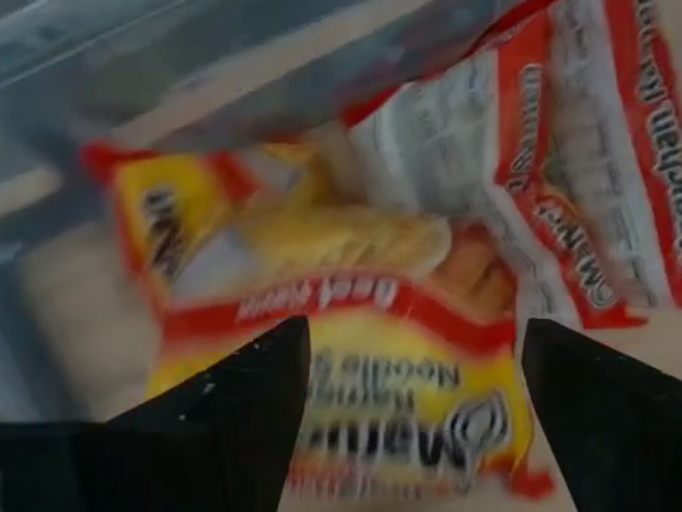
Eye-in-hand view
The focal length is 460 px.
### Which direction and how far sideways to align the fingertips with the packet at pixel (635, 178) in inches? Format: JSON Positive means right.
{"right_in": 3.2}

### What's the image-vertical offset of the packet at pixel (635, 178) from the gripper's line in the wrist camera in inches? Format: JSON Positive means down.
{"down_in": -1.1}

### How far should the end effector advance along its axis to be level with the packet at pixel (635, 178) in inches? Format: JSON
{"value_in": 2.6}

